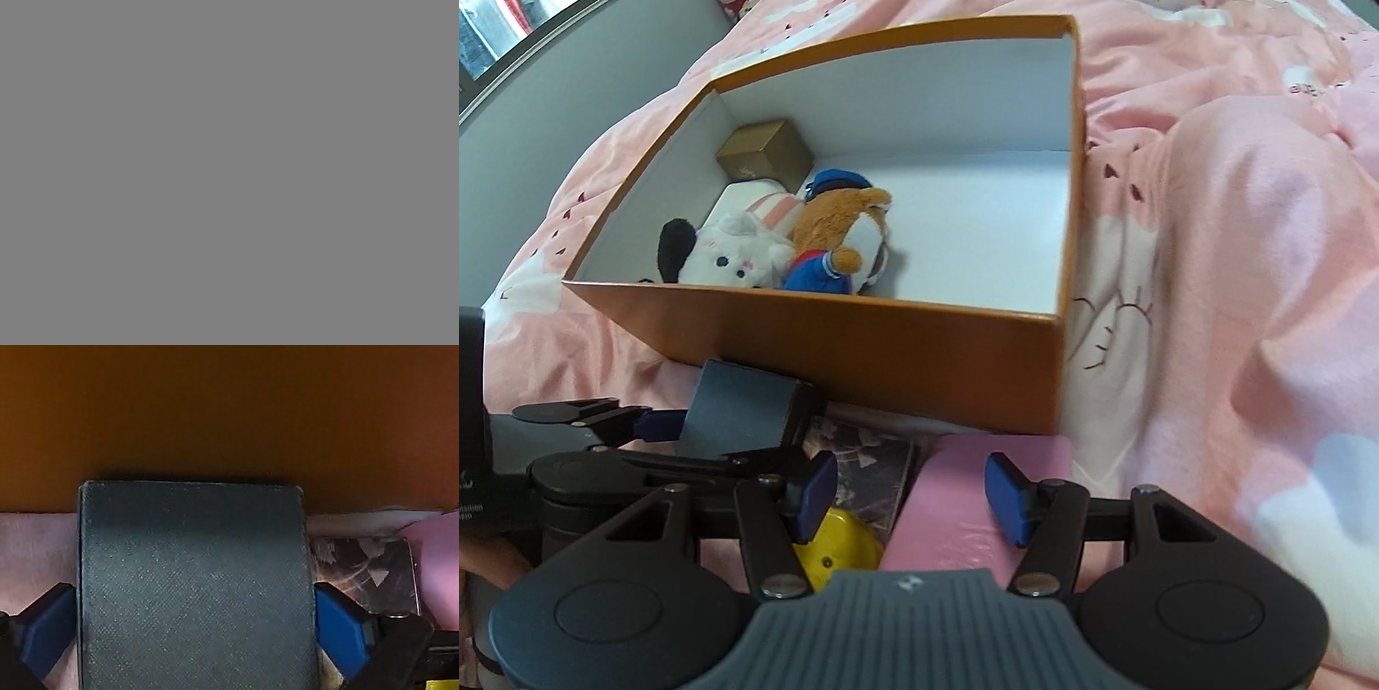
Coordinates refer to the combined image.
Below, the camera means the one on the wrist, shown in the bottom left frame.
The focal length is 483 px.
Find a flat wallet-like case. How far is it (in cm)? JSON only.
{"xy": [192, 595], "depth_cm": 12.7}
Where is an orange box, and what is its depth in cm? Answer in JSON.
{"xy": [130, 394], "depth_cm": 10.3}
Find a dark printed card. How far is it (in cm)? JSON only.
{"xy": [371, 572], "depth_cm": 17.8}
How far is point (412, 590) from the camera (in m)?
0.179
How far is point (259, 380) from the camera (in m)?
0.101
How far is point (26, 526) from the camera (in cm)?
15.9
